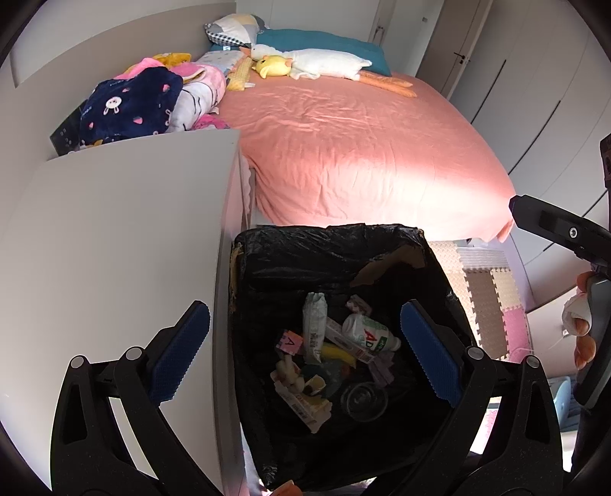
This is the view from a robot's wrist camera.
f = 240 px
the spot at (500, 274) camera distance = 121 cm
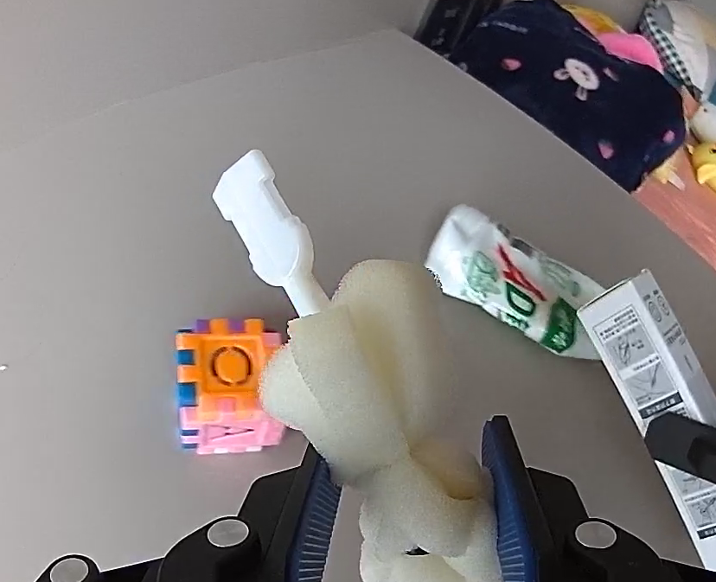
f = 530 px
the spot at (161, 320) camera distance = 24 cm
